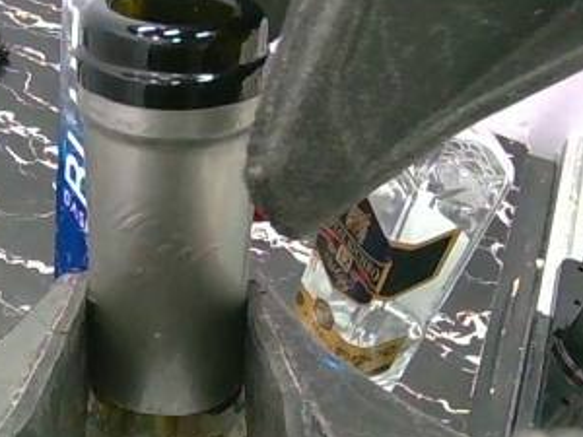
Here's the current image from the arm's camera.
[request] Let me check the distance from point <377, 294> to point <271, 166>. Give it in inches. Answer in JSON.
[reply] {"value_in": 12.6}
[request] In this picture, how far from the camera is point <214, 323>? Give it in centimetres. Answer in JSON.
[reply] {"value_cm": 12.4}
